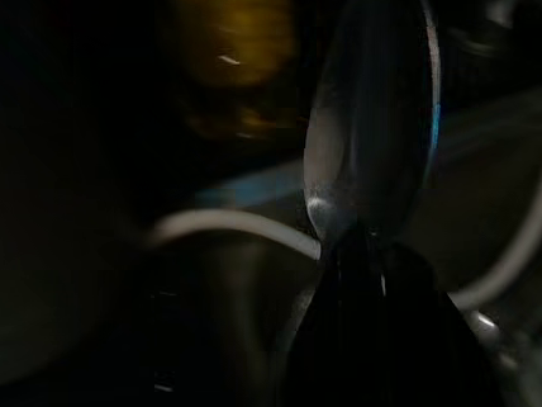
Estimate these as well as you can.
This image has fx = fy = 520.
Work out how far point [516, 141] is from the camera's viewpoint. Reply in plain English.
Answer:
Point [516, 141] lies at roughly 0.354m from the camera.
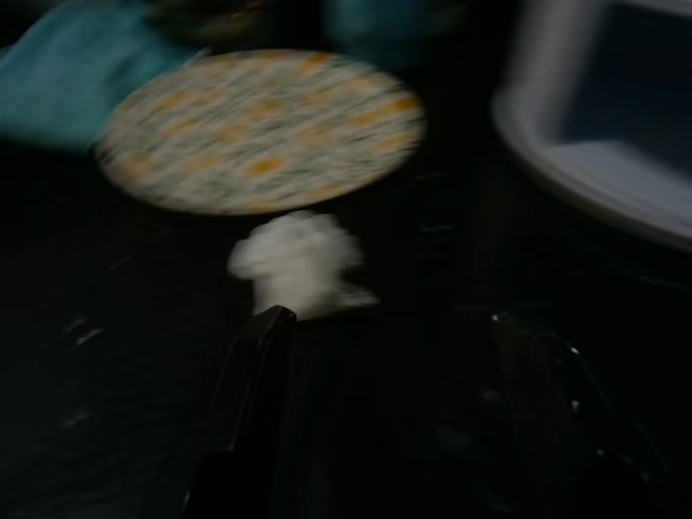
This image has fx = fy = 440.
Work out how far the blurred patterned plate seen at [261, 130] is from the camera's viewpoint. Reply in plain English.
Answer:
The blurred patterned plate seen at [261, 130] lies at roughly 0.282m from the camera.
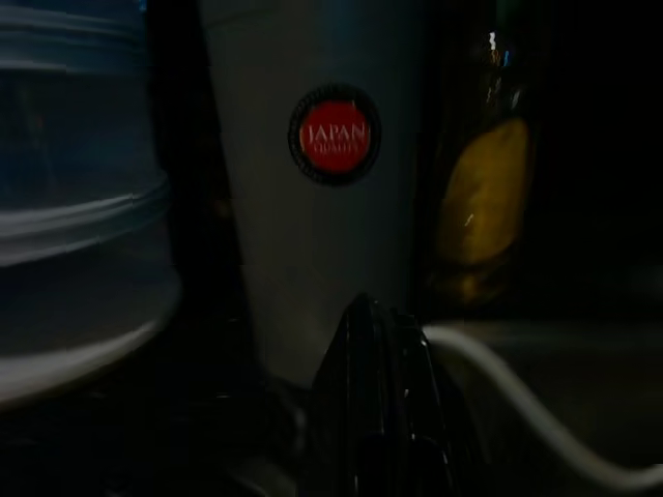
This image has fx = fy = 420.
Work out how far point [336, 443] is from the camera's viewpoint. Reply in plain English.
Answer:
Point [336, 443] lies at roughly 0.068m from the camera.
